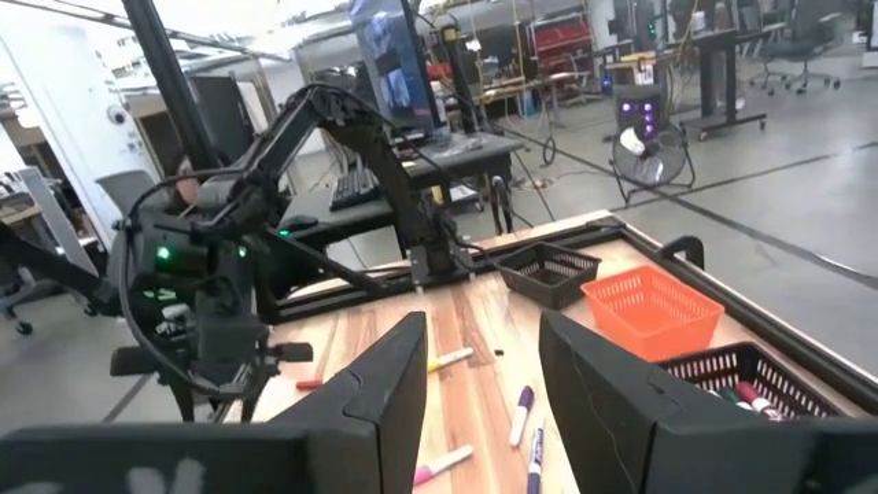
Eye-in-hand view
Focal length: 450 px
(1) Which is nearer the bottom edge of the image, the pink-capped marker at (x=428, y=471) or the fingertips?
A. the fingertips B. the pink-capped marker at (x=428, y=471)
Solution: B.
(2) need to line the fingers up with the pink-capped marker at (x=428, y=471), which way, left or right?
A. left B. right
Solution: A.
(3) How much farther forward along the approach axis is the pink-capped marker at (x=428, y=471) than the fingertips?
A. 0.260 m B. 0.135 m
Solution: A.
